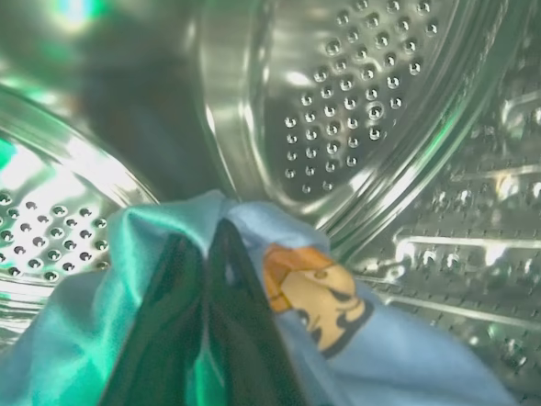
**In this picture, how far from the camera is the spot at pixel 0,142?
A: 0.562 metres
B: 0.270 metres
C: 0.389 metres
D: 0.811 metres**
B

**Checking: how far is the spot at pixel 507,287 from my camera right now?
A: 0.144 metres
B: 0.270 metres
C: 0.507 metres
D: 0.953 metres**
B

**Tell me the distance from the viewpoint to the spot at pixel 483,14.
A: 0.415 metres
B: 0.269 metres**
B

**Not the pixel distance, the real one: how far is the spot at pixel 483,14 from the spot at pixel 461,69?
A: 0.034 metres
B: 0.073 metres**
A

